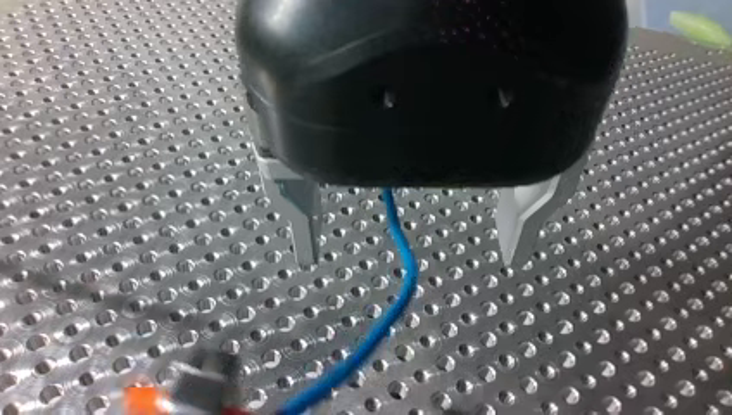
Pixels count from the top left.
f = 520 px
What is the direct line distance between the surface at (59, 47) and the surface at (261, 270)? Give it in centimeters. about 28.2 centimeters
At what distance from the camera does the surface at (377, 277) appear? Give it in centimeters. about 28.6 centimeters
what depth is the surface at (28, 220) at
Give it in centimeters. about 28.1 centimeters
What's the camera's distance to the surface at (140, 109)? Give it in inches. about 14.5 inches
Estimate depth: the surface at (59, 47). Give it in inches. about 16.3 inches
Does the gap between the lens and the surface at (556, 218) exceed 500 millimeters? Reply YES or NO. NO
